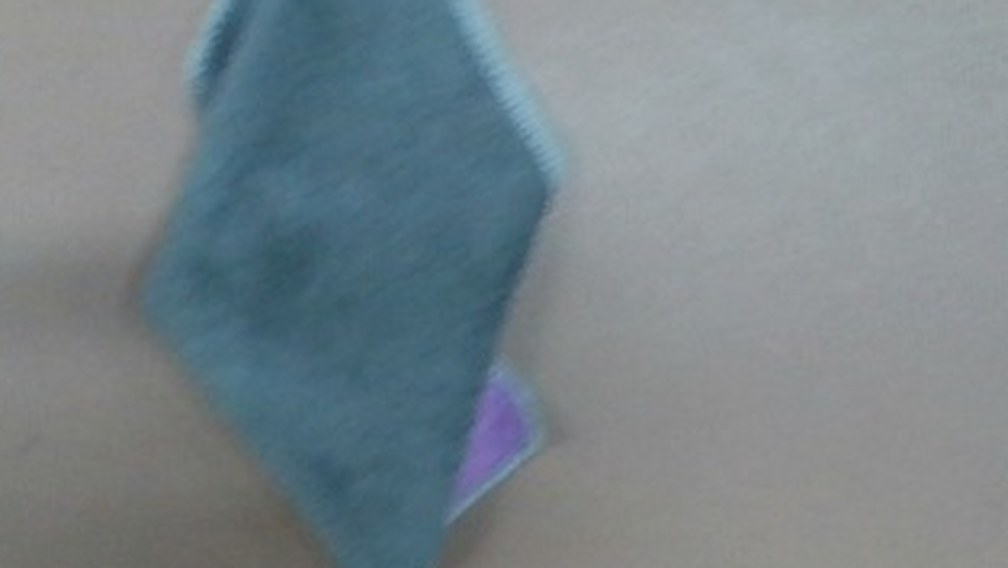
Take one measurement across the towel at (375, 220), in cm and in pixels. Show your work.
Actual span ≈ 15.0 cm
Edge pixels: (158, 327), (550, 135)
Apparent span = √((550 − 158)² + (327 − 135)²) = 436 px
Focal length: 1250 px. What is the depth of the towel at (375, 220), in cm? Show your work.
Distance from the camera = focal length × actual span / apparent span = 1250 × 15.0 / 436 = 43.0 cm
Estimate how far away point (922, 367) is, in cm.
44.2
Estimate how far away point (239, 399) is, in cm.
42.9
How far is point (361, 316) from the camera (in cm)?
43.0
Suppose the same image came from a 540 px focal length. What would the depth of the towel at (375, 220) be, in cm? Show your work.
Distance from the camera = focal length × actual span / apparent span = 540 × 15.0 / 436 = 18.6 cm
